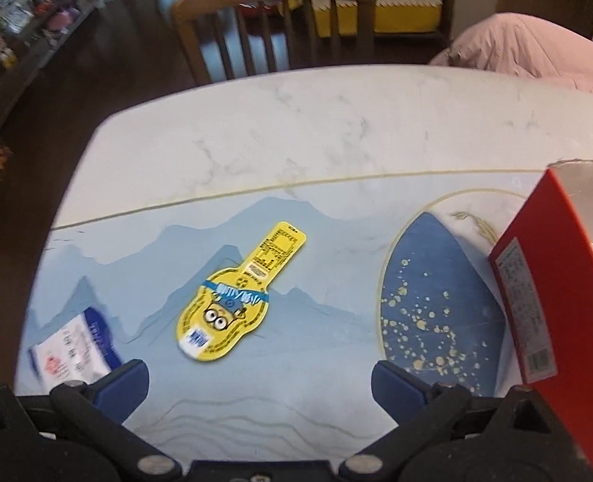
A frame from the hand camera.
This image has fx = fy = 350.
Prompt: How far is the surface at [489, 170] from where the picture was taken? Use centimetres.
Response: Approximately 30.9cm.

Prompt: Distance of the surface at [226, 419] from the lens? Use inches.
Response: Approximately 8.2in.

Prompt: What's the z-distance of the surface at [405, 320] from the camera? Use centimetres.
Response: Approximately 23.9cm.

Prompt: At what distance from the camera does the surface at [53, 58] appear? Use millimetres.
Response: Approximately 2337mm.

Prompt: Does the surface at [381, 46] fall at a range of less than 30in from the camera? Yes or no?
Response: No.

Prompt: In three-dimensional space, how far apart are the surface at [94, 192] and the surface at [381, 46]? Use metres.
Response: Approximately 1.861m.

